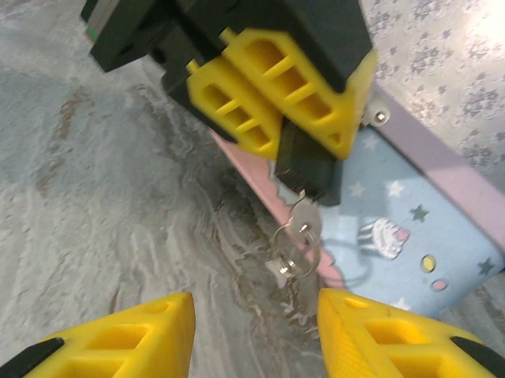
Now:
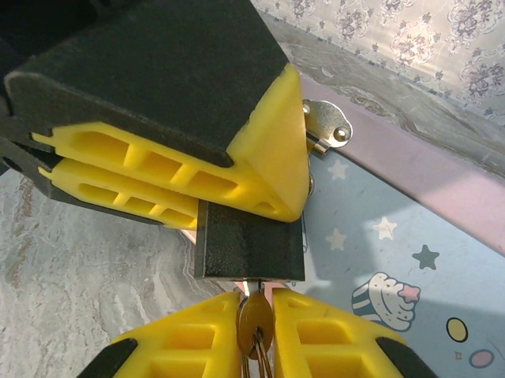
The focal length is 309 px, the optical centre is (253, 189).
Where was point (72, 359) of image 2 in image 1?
[85, 274]
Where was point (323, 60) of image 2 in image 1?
hidden
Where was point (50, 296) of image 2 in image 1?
[74, 215]
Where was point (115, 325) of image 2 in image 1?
[128, 258]
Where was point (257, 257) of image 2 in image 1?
moved
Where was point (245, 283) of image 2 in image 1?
moved
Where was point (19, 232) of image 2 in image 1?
[53, 151]
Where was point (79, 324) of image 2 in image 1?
[96, 247]
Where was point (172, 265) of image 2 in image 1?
[186, 224]
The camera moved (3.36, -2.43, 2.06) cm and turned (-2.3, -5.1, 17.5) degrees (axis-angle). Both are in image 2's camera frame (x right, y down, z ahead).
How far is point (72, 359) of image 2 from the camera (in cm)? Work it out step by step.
Match in image 1: (85, 274)
Lens distortion: small
Corrected for the turn = (85, 274) rotated by (2.3, 5.1, -17.5) degrees = (150, 298)
Disparity in x = 150 - 72 = 78 px
Pixels from centre = 150 - 253 = -103 px
Depth = (focal length × move right - pixels from centre × move ahead) / disparity = (309 × 3.36 - (-103) × 2.06) / 78 = (1038.24 - (-212.18)) / 78 = 1250.42 / 78 = 16.0 cm
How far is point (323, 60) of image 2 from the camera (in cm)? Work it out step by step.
Match in image 1: hidden, so can't triangulate
Estimated depth ≈ 49.3 cm
